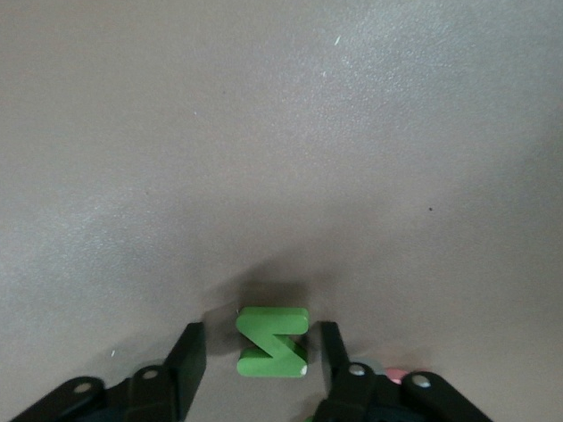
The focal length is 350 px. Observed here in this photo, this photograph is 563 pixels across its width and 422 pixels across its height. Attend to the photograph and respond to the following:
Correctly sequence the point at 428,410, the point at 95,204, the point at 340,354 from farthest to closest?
the point at 95,204
the point at 340,354
the point at 428,410

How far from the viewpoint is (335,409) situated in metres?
0.088

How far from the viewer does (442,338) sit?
0.156 metres

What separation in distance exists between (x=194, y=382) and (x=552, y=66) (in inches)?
7.67

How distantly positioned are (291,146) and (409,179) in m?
0.053

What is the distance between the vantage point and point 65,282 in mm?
162

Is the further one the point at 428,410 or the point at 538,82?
the point at 538,82

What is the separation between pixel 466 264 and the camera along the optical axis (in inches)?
5.94

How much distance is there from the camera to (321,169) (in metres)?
0.149

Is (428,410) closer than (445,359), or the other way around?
(428,410)

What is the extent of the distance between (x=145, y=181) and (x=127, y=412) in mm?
94

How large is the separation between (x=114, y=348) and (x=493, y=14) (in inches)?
8.75

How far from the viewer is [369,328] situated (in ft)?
0.514

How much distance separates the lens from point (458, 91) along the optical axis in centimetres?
14.2

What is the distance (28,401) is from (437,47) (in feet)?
0.824

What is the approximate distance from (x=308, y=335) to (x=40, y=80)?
0.165 meters

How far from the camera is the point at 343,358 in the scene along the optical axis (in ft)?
0.408

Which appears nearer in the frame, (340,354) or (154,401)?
(154,401)

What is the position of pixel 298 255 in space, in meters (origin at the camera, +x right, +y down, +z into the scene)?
(0.008, 0.020, 0.154)

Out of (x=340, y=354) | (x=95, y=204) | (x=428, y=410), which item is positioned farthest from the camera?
(x=95, y=204)

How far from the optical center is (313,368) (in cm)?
16.0

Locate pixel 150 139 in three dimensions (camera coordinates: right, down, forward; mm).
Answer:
(-57, -31, 151)

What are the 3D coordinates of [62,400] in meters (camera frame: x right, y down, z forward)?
(-0.064, 0.055, 0.100)
